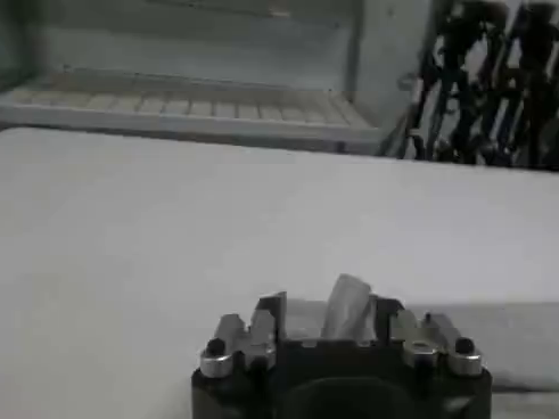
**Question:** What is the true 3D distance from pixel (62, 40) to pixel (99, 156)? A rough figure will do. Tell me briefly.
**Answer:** They're about 0.83 m apart.

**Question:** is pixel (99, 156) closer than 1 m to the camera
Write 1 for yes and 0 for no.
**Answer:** 1

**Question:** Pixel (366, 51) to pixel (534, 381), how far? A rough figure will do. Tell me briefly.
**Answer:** approx 1.14 m

